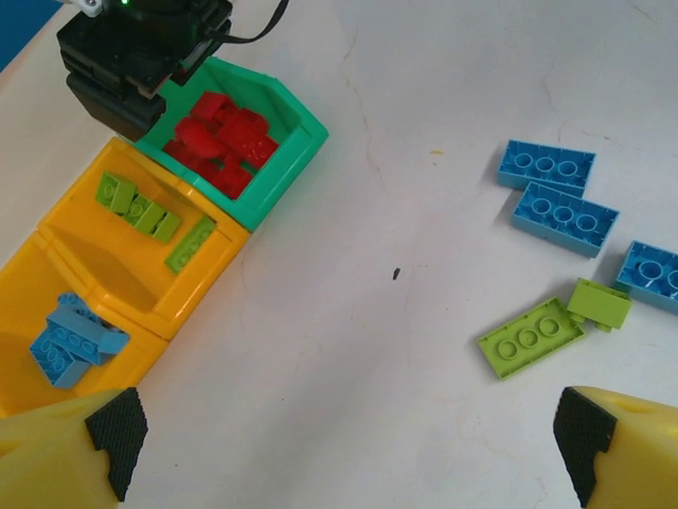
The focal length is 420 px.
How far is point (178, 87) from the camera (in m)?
0.438
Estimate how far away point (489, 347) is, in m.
0.295
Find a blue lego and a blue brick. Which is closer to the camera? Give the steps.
Blue lego: pixel (573, 223), depth ~ 30.2 cm
Blue brick: pixel (65, 370), depth ~ 40.0 cm
Compare the depths: 30.2 < 40.0
Closer to the camera: blue lego
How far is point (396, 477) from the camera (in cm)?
29.1
